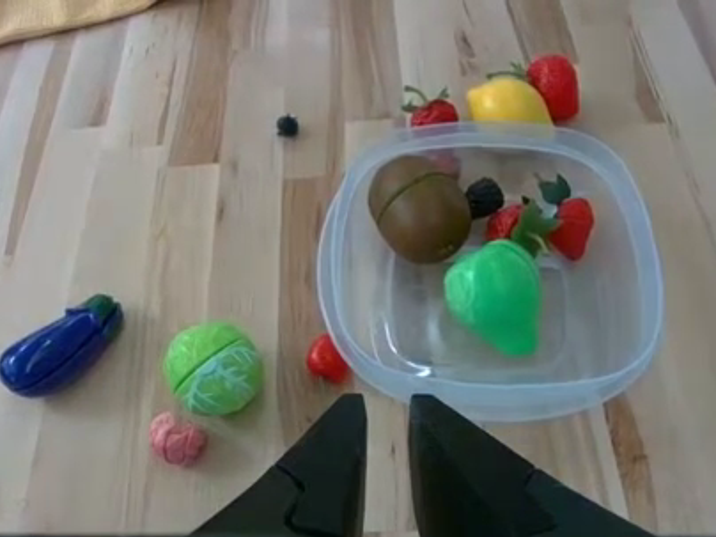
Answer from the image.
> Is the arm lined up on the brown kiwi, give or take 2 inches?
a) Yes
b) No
a
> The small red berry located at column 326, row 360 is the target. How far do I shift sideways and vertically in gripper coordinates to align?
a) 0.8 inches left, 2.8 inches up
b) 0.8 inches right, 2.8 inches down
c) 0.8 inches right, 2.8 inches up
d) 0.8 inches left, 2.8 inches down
d
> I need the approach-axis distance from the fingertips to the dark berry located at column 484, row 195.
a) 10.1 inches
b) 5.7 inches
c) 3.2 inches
a
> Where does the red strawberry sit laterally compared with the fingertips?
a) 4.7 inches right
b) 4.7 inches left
a
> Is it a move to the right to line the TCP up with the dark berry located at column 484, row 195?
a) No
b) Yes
b
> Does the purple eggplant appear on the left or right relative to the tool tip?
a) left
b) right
a
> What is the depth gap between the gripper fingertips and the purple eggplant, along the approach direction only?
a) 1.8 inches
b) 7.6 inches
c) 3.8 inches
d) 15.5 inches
b
